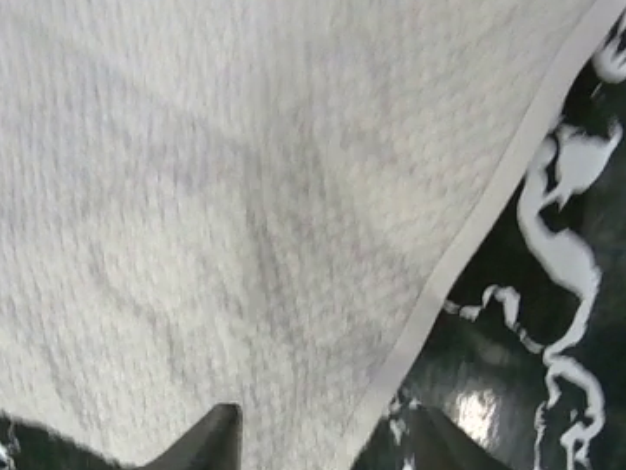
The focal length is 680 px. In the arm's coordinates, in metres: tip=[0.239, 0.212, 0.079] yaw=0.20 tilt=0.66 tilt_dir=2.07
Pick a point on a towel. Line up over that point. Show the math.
Towel: at (120, 172)
Going straight down, the gripper lands at: (375, 347)
Offset right in the picture ≈ -0.080 m
Offset up in the picture ≈ 0.054 m
Picture right, in the arm's axes = (cos(yaw), sin(yaw)) = (cos(0.20), sin(0.20)) = (0.980, 0.199)
Picture up, in the arm's axes = (-sin(yaw), cos(yaw)) = (-0.199, 0.980)
Move = offset right × picture right + offset up × picture up = -0.080 × (0.980, 0.199) + 0.054 × (-0.199, 0.980) = (-0.089, 0.037) m
Goal = tip + move = (0.239, 0.212) + (-0.089, 0.037) = (0.150, 0.249) m
Distance to move = √((-0.089)² + 0.037²) = 0.096 m
Already lined up (within 0.02 m)? 0.096 ≥ 0.02, so no
